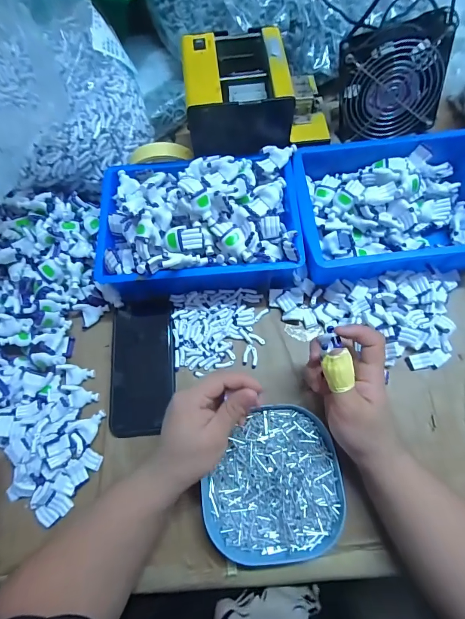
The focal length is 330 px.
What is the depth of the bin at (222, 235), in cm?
40.2
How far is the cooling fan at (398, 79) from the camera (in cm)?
42.0
